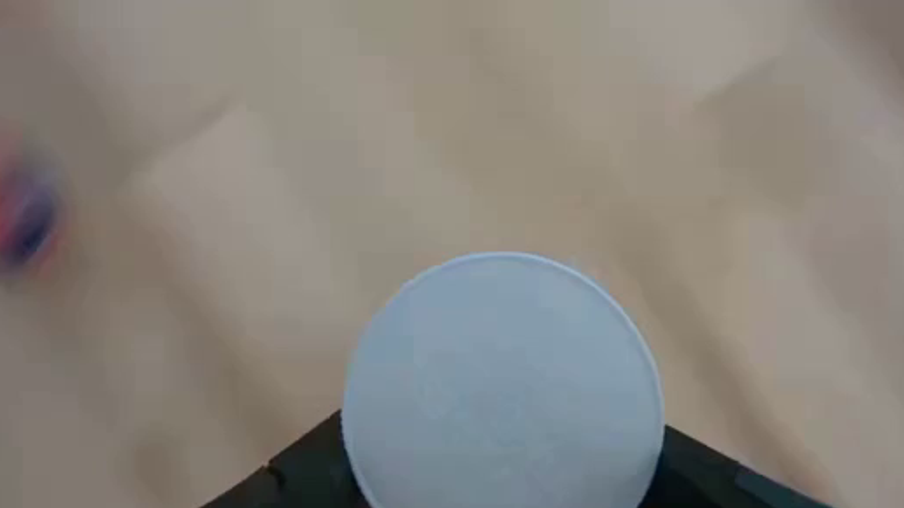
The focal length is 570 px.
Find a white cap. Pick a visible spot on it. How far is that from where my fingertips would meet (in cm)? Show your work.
Where the fingertips would meet: pixel (491, 413), depth ≈ 10.9 cm
White cap: pixel (501, 416), depth ≈ 7.7 cm
Ahead = object depth - fingertip depth = 7.7 - 10.9 = -3.2 cm
Right of the fingertips ≈ -0.2 cm
Down from the fingertips ≈ -0.5 cm
Distance = √(ahead² + right² + down²) = √((-3.2)² + (-0.2)² + (-0.5)²) = 3.2 cm
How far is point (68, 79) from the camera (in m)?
0.190
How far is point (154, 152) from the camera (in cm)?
19.0
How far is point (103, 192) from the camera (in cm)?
18.8
